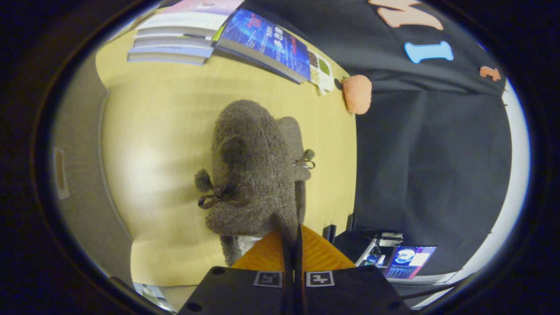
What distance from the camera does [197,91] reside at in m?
0.232

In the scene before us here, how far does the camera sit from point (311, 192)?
0.405 m

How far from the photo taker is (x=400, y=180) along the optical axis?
2.786 feet

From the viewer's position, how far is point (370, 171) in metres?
0.992

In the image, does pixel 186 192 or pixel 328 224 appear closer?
pixel 186 192

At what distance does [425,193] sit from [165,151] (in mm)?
1256

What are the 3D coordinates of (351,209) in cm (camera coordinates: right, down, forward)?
(28.4, 24.0, 57.8)

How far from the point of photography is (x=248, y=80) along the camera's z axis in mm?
298

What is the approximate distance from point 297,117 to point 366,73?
707 millimetres

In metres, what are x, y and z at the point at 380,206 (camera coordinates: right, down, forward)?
(0.706, 0.393, 0.952)

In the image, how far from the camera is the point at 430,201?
68.5 cm

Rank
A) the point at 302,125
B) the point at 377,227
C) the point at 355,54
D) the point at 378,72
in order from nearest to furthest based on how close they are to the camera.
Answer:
1. the point at 302,125
2. the point at 355,54
3. the point at 378,72
4. the point at 377,227

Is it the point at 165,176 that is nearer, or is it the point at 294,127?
the point at 165,176

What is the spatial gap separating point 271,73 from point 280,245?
38.2 cm

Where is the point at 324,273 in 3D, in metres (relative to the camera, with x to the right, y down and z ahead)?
(0.020, 0.064, 0.057)

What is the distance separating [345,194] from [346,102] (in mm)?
405

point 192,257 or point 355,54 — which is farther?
point 355,54

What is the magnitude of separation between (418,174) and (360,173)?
426 mm

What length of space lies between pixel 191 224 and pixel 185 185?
0.235ft

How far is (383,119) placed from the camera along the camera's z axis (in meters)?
0.900

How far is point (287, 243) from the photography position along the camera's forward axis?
0.101m

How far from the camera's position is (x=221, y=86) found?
0.261m

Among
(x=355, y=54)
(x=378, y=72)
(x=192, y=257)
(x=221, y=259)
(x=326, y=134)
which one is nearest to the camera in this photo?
(x=192, y=257)
